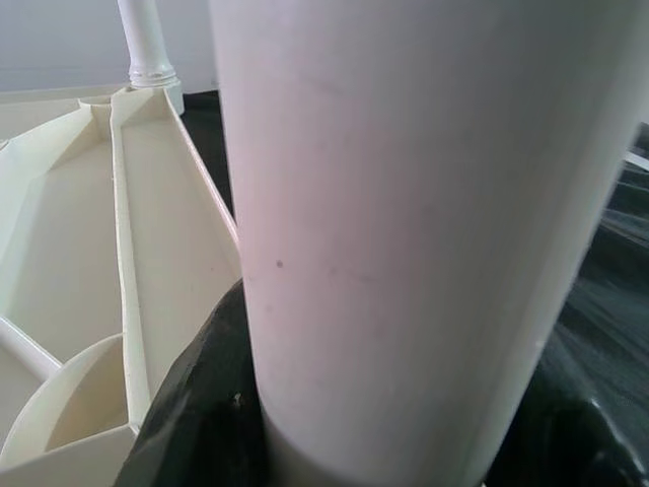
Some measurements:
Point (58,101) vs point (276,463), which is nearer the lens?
Point (276,463) is closer.
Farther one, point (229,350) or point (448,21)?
Point (229,350) is more distant.
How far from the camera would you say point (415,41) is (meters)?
That's 0.041 m.
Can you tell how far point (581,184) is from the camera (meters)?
It's 0.049 m away.
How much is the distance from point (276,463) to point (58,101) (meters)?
roughly 0.394 m
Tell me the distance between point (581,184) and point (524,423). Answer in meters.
Straight line: 0.034 m.
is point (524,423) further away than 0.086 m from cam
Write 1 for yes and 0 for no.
0
